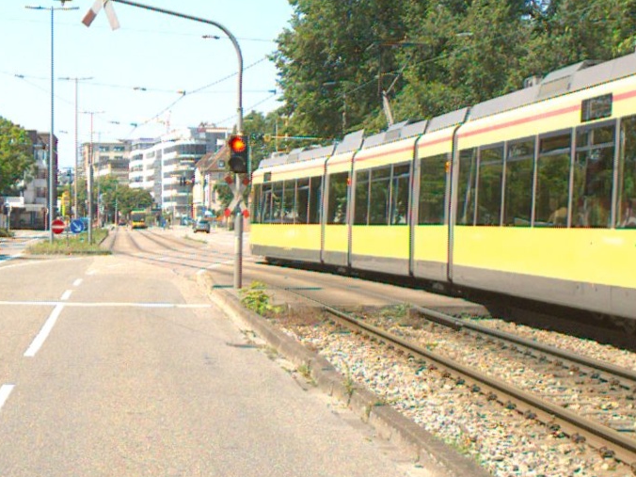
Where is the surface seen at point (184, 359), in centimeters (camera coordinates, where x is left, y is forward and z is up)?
(151, 1726, -132)

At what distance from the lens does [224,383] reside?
1508cm

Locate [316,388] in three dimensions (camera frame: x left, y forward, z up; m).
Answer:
(0.02, 15.21, -1.41)

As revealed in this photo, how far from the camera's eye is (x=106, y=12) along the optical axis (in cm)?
3043

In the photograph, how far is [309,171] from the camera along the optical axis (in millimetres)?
42758

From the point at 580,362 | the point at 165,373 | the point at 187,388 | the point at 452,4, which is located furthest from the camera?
the point at 452,4

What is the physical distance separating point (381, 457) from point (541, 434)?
1.76 meters

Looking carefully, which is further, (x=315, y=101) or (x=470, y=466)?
(x=315, y=101)

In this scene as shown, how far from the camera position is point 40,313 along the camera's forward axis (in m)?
24.4

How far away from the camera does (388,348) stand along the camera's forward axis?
18775 mm

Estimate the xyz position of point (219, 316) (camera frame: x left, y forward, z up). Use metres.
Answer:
(1.60, 24.65, -1.22)

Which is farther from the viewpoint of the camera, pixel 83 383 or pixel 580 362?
pixel 580 362

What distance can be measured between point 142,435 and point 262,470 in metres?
1.68

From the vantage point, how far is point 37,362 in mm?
16230

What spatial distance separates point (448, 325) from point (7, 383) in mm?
10143

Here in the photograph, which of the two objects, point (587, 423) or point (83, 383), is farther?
point (83, 383)

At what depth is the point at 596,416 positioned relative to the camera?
12830mm

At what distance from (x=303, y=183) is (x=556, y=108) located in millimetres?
30401

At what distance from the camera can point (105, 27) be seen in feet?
100

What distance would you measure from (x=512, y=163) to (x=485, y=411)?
36.0 feet

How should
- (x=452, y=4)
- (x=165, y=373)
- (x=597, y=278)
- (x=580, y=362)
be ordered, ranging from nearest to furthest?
(x=165, y=373)
(x=580, y=362)
(x=597, y=278)
(x=452, y=4)

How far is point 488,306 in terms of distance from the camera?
25.8 metres

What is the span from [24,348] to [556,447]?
28.4ft
